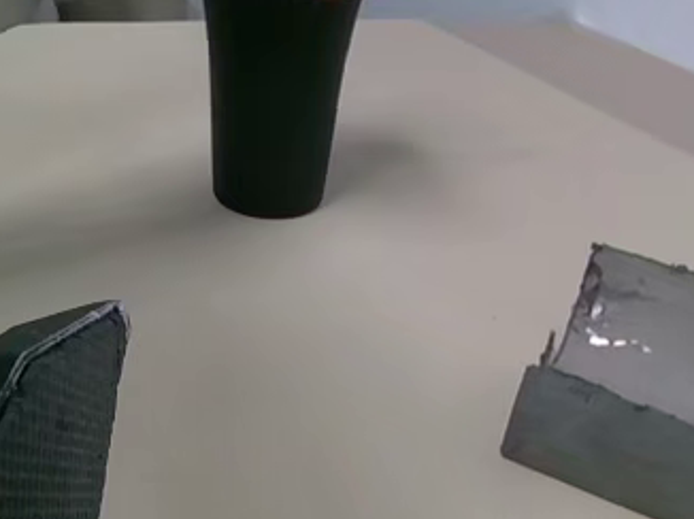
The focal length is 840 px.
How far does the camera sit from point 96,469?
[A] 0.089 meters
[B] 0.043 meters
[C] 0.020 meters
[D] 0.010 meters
A
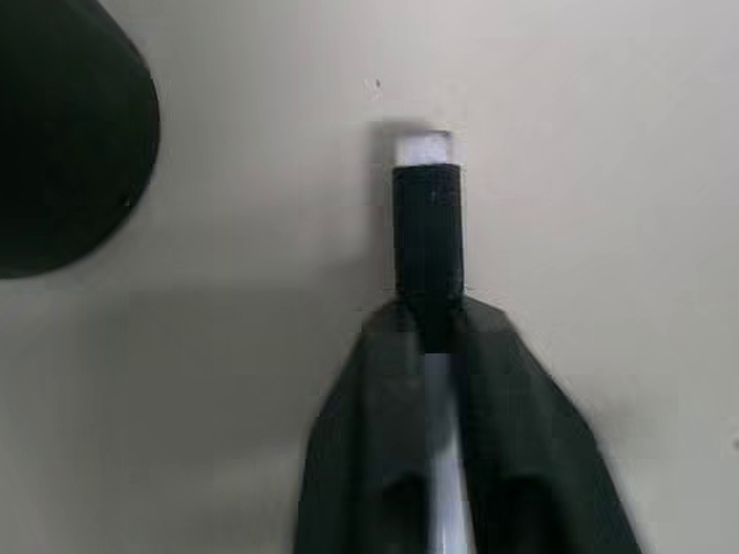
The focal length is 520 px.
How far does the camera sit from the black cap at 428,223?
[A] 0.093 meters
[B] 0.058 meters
A
